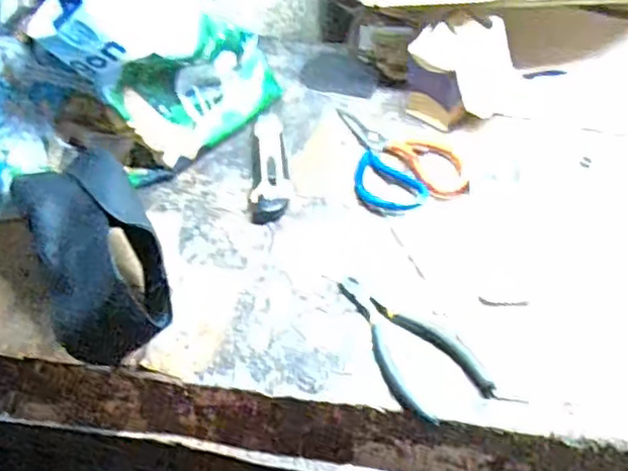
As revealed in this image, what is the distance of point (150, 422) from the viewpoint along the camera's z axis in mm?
575

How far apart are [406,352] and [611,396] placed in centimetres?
15.1

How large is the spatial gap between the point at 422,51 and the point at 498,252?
0.226 metres

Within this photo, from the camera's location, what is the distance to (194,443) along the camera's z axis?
1.814 feet

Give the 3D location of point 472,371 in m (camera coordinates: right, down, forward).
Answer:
(0.121, 0.103, 0.520)

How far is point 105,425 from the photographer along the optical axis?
0.578 m

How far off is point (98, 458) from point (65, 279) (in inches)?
16.40

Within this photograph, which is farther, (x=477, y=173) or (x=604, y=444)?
(x=477, y=173)

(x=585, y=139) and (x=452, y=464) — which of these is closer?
(x=452, y=464)

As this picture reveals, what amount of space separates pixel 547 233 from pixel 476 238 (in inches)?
2.50

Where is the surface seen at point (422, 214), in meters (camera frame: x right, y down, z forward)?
(0.102, -0.019, 0.642)

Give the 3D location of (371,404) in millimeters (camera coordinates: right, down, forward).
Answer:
(43, 127, 512)

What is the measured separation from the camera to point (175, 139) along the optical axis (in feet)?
2.282

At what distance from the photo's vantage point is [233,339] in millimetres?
560

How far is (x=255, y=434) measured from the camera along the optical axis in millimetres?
556

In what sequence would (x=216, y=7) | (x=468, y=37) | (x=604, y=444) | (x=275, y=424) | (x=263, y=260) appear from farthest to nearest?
1. (x=216, y=7)
2. (x=468, y=37)
3. (x=263, y=260)
4. (x=275, y=424)
5. (x=604, y=444)

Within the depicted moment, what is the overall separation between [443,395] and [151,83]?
1.339ft

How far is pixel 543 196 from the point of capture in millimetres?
644

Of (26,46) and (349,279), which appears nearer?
(349,279)

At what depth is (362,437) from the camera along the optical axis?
53.6 centimetres

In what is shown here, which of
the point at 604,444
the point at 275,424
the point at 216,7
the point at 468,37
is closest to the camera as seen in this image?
the point at 604,444

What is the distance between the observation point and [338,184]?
0.680 metres

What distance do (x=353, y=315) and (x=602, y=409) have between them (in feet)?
0.648
